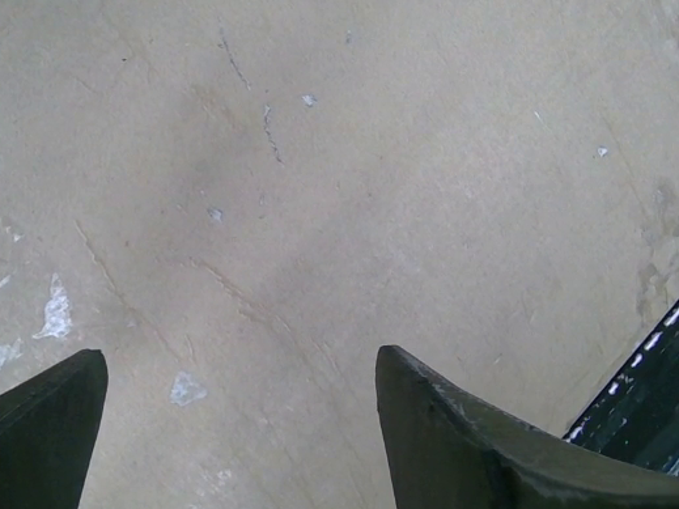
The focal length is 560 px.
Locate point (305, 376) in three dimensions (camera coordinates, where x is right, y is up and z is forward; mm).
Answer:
(-18, -61, 282)

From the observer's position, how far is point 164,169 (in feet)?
0.836

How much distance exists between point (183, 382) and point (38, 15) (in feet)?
0.591

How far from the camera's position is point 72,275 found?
0.805 feet

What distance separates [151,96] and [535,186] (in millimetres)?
203

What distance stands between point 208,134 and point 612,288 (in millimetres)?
237

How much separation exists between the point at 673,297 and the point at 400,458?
11.10 inches

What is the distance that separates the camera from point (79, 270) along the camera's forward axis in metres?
0.246

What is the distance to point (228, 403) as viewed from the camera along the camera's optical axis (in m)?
0.271

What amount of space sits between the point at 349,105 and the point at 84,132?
12.7 centimetres

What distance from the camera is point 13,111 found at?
234 millimetres

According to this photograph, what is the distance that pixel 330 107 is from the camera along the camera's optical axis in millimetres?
277

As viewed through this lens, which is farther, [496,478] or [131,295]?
[131,295]

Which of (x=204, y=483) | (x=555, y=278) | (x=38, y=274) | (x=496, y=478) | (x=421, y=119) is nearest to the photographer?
(x=496, y=478)

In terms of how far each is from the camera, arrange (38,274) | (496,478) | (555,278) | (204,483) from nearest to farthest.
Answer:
1. (496,478)
2. (38,274)
3. (204,483)
4. (555,278)

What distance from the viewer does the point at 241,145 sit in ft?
0.869

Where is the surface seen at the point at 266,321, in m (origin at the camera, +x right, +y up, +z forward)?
(-0.037, -0.033, 0.274)

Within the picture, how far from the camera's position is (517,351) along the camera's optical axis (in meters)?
0.317

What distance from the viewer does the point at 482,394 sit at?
313 millimetres

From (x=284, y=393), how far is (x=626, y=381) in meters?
0.197

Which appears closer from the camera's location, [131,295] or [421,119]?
[131,295]

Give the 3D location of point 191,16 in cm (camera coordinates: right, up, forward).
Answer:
(-6.9, 11.0, 25.4)
